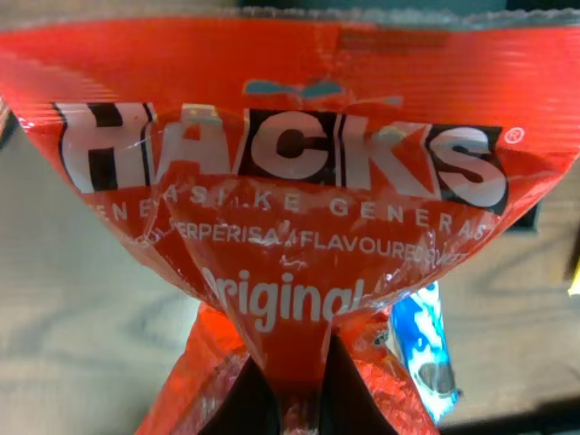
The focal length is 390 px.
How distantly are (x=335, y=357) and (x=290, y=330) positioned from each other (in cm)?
1.2

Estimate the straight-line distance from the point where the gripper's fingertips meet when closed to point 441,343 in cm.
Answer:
25.6

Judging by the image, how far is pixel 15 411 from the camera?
34.1 cm

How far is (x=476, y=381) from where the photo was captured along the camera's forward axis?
1.260 ft

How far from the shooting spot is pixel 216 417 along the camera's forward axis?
0.191ft

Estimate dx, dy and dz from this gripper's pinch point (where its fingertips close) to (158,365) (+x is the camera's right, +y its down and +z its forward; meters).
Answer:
(-0.115, 0.096, 0.248)

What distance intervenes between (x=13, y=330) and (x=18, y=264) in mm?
60

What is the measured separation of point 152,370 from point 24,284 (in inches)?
4.92

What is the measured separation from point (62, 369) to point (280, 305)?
0.342 m

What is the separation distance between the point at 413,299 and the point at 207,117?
0.253 m

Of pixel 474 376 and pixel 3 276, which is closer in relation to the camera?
pixel 3 276

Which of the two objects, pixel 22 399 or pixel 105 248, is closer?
pixel 105 248

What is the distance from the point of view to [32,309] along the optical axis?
31.7cm

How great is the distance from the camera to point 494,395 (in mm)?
392

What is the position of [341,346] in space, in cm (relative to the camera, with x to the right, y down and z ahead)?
(1.1, 2.8, 8.5)

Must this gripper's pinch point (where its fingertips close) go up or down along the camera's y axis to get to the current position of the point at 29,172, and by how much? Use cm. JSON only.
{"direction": "up", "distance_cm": 6.7}

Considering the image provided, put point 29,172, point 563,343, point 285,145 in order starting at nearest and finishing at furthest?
point 285,145 < point 29,172 < point 563,343

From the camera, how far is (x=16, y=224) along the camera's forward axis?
11.64 inches

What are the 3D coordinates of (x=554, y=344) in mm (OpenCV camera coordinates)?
(262, 126, 381)

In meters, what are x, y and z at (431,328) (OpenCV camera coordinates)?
(0.113, 0.088, 0.309)

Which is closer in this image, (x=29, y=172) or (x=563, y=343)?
(x=29, y=172)

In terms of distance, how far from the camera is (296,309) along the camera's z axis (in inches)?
2.97

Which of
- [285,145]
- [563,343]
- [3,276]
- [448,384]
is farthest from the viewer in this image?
[563,343]

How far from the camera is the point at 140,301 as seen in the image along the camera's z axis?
0.324m

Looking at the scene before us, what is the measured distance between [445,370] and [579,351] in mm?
174

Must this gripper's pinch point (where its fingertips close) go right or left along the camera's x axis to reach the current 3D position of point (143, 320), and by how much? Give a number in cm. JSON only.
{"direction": "left", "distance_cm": 12.3}

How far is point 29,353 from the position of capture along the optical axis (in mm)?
327
